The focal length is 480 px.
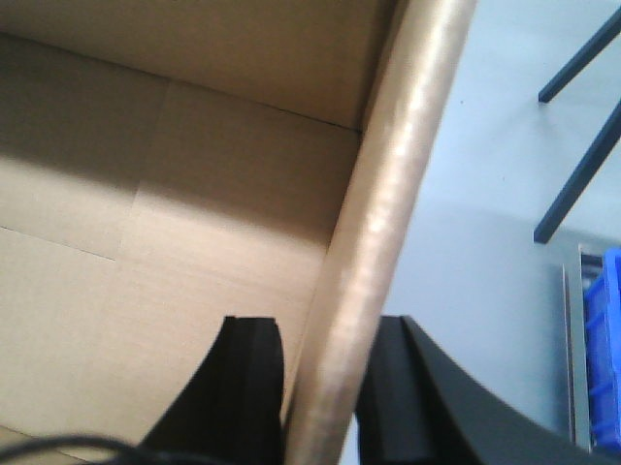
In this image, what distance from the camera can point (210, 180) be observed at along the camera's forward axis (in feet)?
0.976

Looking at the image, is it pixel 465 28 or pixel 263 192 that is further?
pixel 263 192

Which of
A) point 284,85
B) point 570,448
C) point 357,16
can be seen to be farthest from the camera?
point 284,85

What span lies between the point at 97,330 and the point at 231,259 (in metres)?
0.097

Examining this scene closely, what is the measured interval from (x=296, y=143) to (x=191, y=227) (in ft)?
0.279

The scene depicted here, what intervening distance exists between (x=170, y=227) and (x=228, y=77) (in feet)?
0.328

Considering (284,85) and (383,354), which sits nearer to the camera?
(383,354)

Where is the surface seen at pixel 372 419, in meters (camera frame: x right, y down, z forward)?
(0.011, 0.036, 0.084)

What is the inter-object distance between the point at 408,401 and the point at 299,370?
28mm

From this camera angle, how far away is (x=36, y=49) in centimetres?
33.7

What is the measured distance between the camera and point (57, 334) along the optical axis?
0.304 m

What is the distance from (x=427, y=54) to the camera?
9.3cm

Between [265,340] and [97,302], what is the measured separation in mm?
242

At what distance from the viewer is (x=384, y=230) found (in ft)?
0.290

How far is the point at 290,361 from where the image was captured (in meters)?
0.295

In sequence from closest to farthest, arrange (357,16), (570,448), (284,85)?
1. (570,448)
2. (357,16)
3. (284,85)

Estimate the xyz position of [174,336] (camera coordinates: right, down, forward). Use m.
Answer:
(-0.084, 0.076, 0.299)

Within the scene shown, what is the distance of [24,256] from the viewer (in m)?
0.311

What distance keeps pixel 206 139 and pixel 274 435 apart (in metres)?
0.244

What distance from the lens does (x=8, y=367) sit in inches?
11.62

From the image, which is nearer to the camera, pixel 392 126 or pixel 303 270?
pixel 392 126

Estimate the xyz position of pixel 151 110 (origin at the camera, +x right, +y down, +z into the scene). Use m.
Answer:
(-0.106, -0.070, 0.324)

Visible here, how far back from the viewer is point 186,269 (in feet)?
0.978
